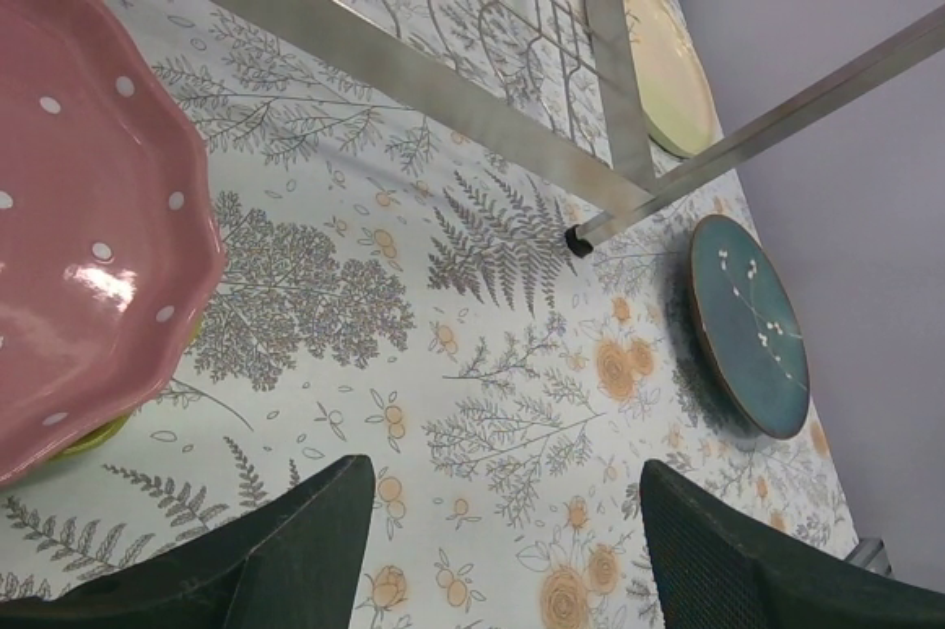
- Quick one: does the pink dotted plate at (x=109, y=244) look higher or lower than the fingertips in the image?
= higher
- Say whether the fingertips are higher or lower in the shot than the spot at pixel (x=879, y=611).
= higher
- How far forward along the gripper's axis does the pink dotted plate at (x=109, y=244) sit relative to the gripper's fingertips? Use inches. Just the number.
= 3.6
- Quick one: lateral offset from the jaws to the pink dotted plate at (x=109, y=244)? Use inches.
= 5.2 left
